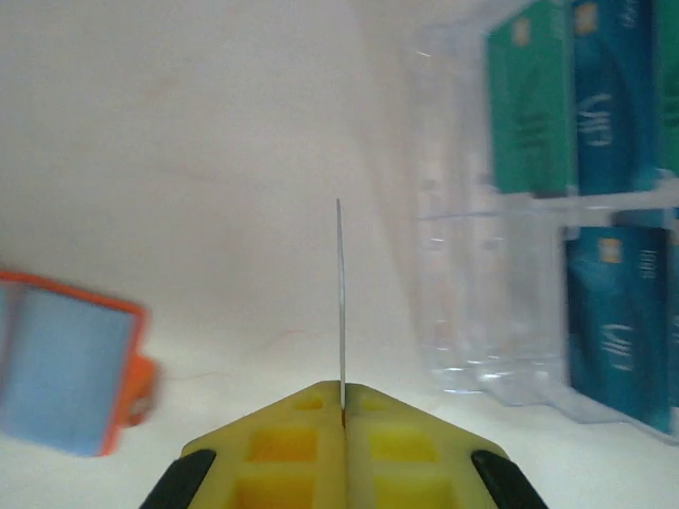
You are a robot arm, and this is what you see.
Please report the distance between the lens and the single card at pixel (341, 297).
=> Maybe 25.8 centimeters.
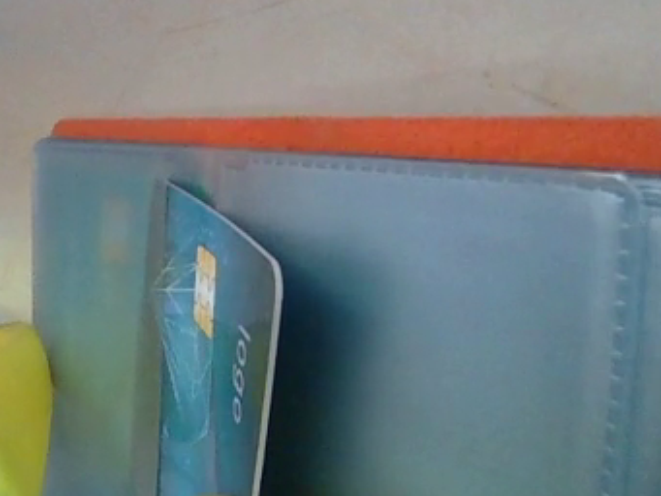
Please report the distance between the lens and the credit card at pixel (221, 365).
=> Maybe 10.0 centimeters.
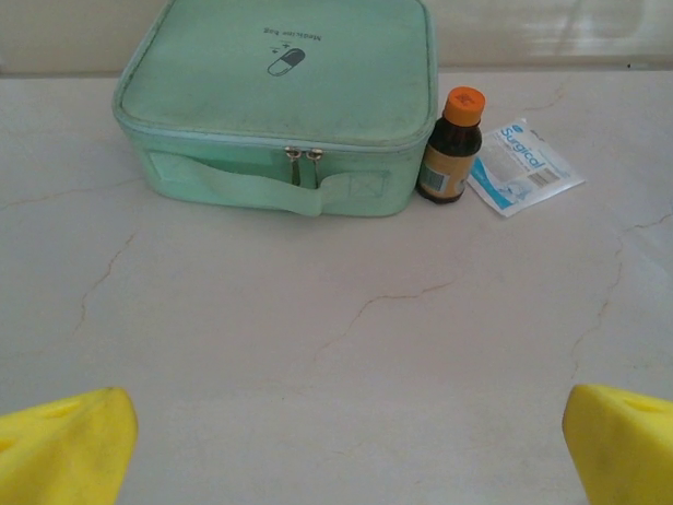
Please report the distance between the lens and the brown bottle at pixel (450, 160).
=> Maybe 34.4 centimeters.
